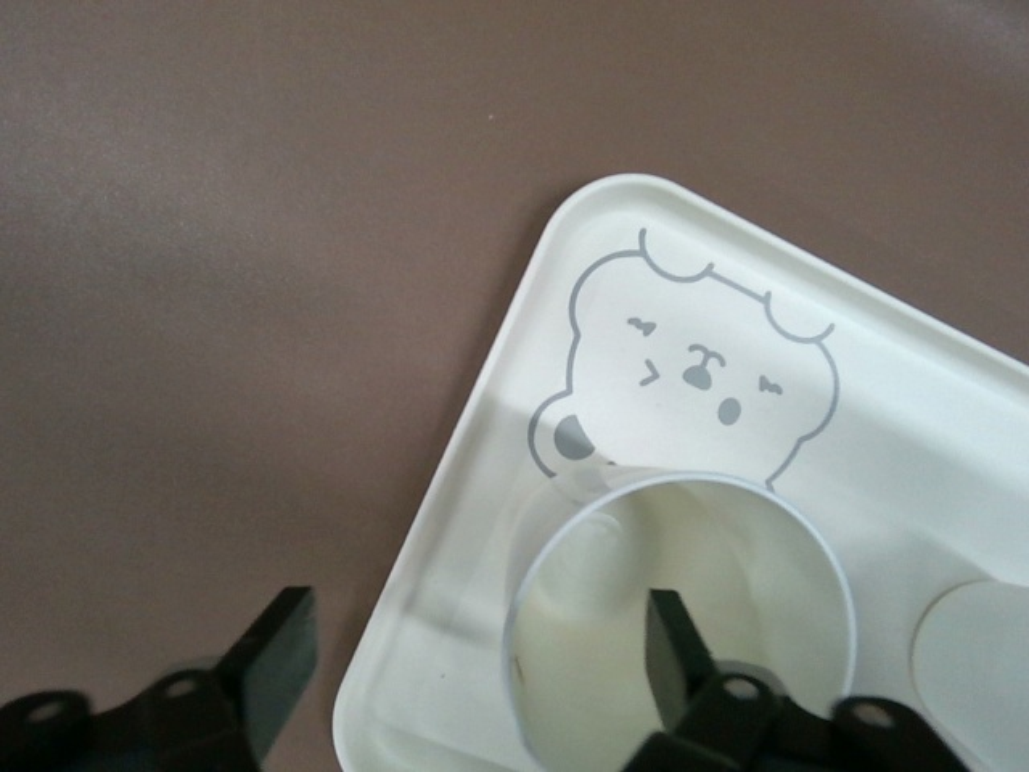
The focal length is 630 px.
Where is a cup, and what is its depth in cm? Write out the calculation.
Location: (605, 534)
Edge pixels: (504, 644), (834, 557)
Apparent span = sqrt((834 - 504)**2 + (644 - 557)**2) = 341 px
Physical span ~ 11.3 cm
Distance = focal length * physical span / apparent span = 630 * 11.3 / 341 = 20.9 cm
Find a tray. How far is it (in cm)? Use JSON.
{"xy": [677, 338], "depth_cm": 21.0}
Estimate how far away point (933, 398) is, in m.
0.221
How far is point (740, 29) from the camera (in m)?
0.216
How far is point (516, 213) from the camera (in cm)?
20.7
